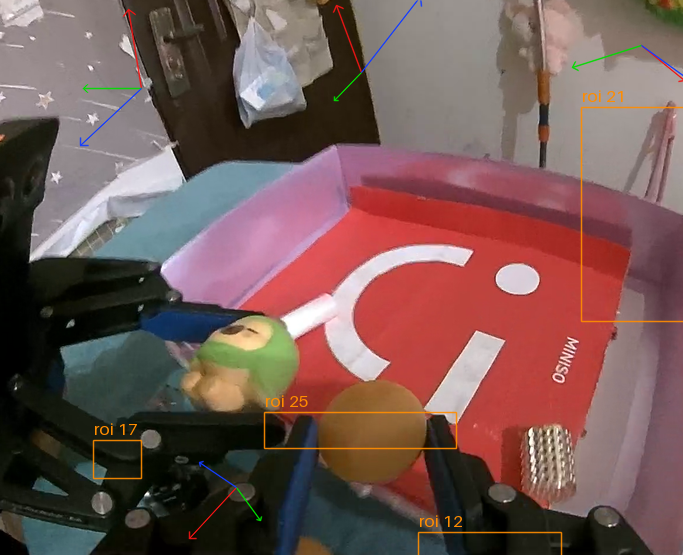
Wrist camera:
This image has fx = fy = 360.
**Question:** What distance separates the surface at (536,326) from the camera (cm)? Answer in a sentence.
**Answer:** The z-distance from the camera to the surface at (536,326) is 20.1 cm.

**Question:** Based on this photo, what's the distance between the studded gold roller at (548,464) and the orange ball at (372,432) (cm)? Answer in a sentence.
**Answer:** The straight-line distance between the studded gold roller at (548,464) and the orange ball at (372,432) is 8.2 cm.

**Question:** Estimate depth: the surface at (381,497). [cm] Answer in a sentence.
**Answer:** The estimated depth of the surface at (381,497) from the camera is 11.8 cm.

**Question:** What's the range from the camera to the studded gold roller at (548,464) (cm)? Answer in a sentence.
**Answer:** The studded gold roller at (548,464) appears at a camera distance of 11.7 cm.

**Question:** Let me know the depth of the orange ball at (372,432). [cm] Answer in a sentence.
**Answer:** From where the picture was taken, the orange ball at (372,432) is about 10.7 cm away.

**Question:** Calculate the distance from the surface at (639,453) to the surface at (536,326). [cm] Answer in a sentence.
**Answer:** The surface at (536,326) lies at a distance from the surface at (639,453) of about 10.3 cm.

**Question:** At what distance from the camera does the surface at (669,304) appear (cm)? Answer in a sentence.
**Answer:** In this image, the depth of the surface at (669,304) is roughly 16.5 cm.

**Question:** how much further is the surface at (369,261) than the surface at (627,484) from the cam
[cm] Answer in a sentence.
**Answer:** From the camera, the surface at (369,261) is more distant than the surface at (627,484) by 17.8 cm.

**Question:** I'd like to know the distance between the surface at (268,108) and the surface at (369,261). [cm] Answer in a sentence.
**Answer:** As the crow flies, the surface at (268,108) to the surface at (369,261) is 77.8 cm.

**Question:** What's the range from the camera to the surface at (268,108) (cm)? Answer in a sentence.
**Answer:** The distance from the camera to the surface at (268,108) comes out to 88.6 cm.

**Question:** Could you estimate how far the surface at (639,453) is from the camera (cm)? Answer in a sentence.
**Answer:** From the viewpoint of this photo, the surface at (639,453) is 12.2 cm away.

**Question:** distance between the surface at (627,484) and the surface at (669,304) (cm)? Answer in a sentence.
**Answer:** A straight line from the surface at (627,484) to the surface at (669,304) would be 12.8 cm long.

